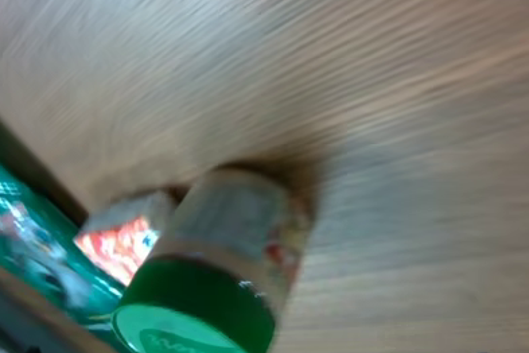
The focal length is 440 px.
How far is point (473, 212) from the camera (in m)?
0.184
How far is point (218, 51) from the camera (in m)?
0.172
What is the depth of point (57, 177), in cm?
26.9
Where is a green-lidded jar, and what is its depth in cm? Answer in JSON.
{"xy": [202, 302], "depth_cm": 15.9}
